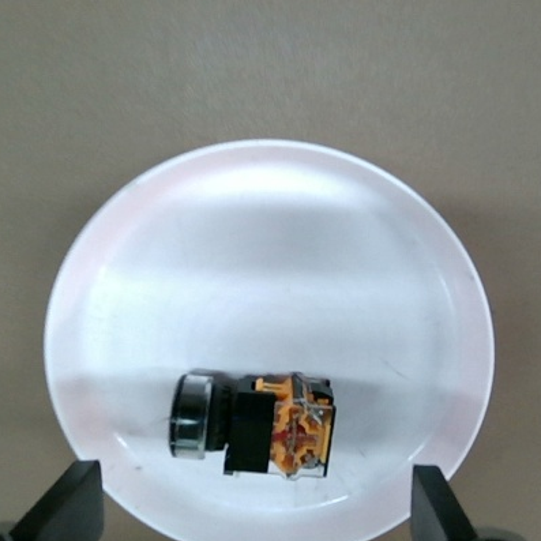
Q1. How much should the hand move up or down, in its own frame, to line up with the small white plate at (252, 256)?
(A) up: 6.4 centimetres
(B) down: 6.4 centimetres
A1. (A) up: 6.4 centimetres

Q2. Forward distance along the tool axis, fingertips to the small white plate at (252, 256)?
(A) 6.8 centimetres
(B) 12.2 centimetres
A2. (A) 6.8 centimetres

